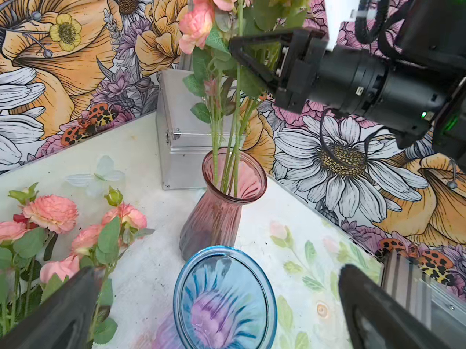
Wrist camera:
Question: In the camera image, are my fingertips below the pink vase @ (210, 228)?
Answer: Yes

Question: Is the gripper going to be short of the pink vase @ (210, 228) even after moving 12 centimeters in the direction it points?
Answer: Yes

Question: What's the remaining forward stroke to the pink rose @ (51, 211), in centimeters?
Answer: 24.2

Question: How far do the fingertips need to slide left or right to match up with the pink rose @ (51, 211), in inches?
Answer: left 10.6

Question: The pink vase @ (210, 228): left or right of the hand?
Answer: left

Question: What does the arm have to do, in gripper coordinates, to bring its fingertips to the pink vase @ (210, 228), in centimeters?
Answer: left 1.8, down 21.9 and forward 24.4

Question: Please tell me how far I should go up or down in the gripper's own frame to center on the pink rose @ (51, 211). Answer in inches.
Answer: down 7.2

